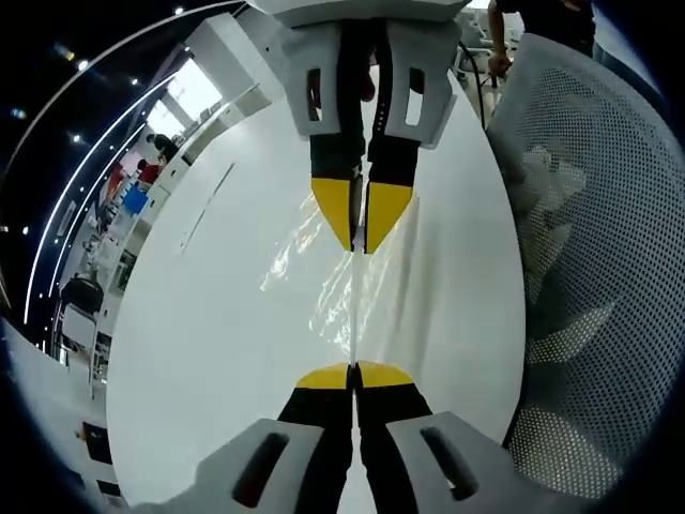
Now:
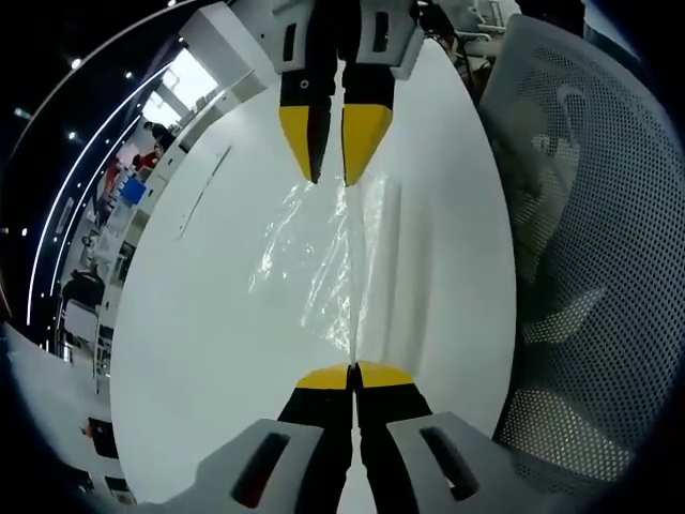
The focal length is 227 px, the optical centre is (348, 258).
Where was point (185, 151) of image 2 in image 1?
[188, 164]
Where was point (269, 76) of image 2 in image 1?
[274, 92]
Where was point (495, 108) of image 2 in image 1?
[502, 129]
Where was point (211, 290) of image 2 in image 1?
[214, 310]
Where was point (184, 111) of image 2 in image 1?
[188, 122]
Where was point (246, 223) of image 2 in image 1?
[251, 243]
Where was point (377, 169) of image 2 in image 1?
hidden
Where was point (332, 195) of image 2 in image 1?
hidden
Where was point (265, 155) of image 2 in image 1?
[270, 173]
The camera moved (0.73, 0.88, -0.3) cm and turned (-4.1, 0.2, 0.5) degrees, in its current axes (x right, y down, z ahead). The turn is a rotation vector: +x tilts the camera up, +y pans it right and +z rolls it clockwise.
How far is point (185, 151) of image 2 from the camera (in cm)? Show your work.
Same point in image 1: (188, 164)
Lens distortion: too large to triangulate
Depth by eye ≈ 186.2 cm
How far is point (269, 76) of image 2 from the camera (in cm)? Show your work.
Same point in image 1: (274, 92)
Lens distortion: too large to triangulate
Depth by eye ≈ 266.9 cm
